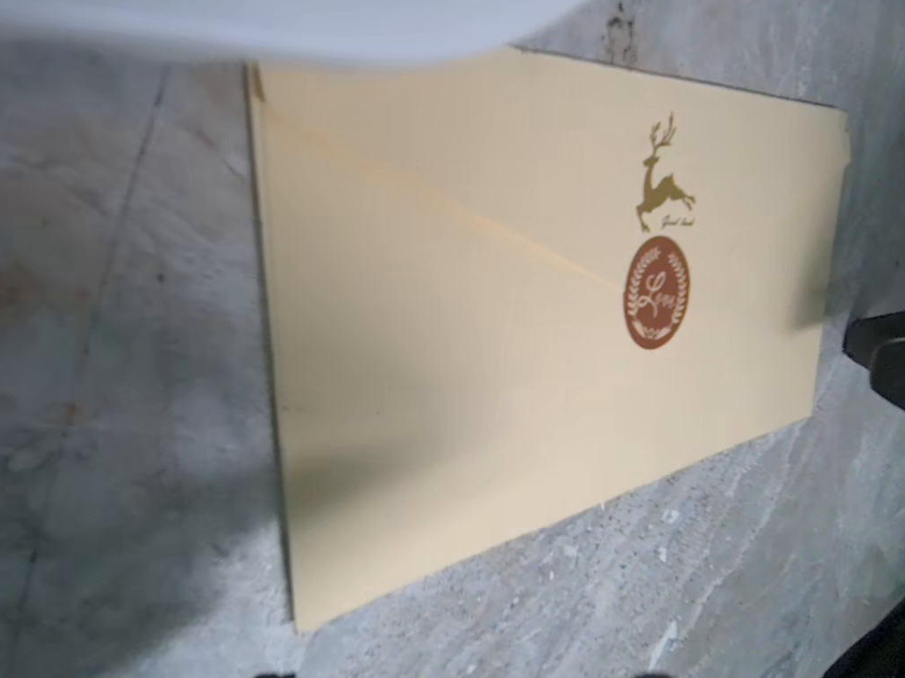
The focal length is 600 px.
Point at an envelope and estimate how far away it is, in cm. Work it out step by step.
Location: (546, 237)
Endpoints: (543, 55), (580, 510)
Span in the image = sqrt((580 - 543)^2 + (510 - 55)^2) = 457 px
Actual span ≈ 11.1 cm
Depth = focal length * actual span / span in the image = 600 * 11.1 / 457 = 14.6 cm
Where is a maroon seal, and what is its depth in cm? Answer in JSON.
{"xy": [659, 278], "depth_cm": 17.3}
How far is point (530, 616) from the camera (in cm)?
16.6
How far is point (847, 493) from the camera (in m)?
0.286
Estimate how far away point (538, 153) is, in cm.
13.9
